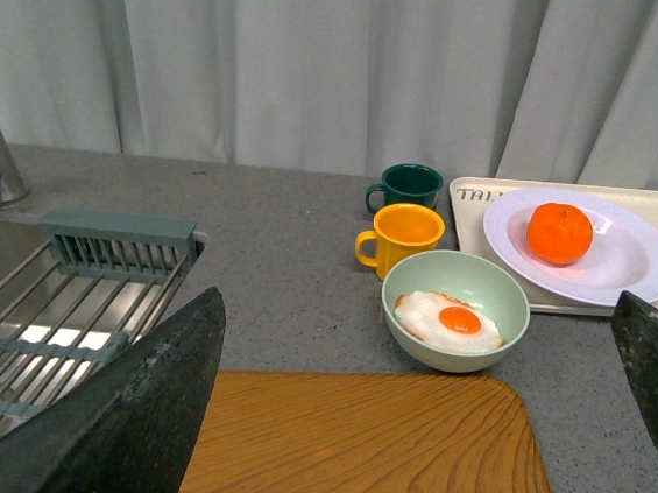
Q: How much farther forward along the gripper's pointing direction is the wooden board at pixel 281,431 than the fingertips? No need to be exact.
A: 15 centimetres from the fingertips.
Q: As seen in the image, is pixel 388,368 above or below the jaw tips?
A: Pixel 388,368 appears below the jaw tips in the image.
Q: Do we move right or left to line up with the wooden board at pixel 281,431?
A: The answer is left.
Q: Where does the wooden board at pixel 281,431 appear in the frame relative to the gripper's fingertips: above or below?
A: In the frame, the wooden board at pixel 281,431 is below the gripper's fingertips.
